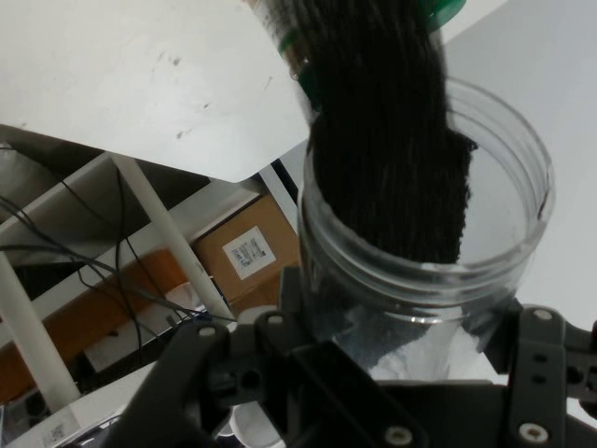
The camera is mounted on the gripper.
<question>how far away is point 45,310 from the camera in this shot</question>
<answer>1226 mm</answer>
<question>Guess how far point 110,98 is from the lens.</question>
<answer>417 mm</answer>
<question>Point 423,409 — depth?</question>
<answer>109 mm</answer>
